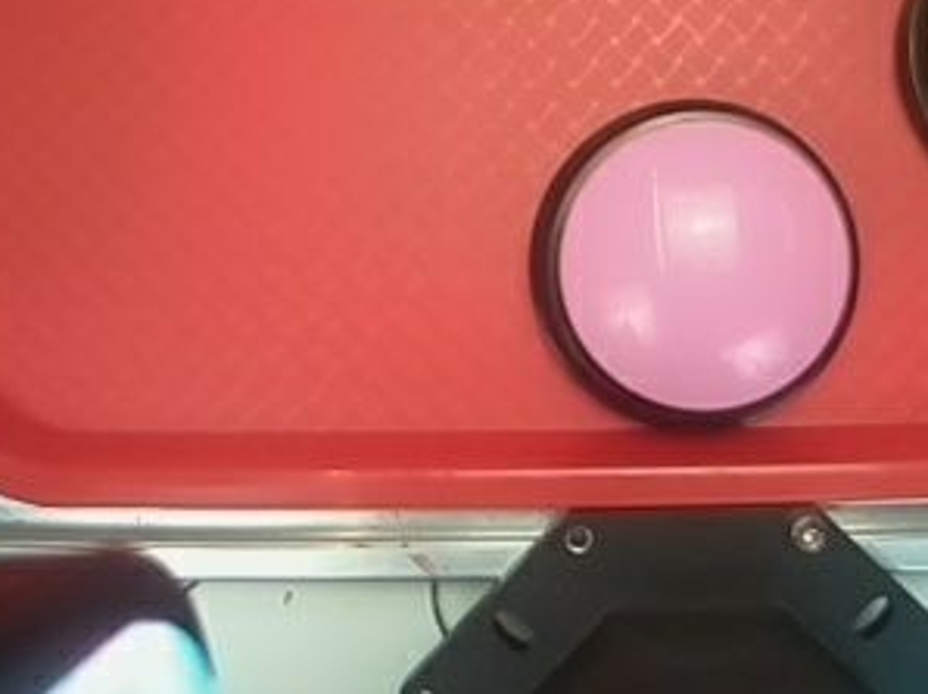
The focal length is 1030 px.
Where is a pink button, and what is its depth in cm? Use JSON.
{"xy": [696, 262], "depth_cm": 25.0}
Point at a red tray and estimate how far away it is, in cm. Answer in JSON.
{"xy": [225, 262], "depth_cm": 28.4}
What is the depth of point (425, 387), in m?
0.28
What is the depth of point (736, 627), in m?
0.25
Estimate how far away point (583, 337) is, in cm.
25.2
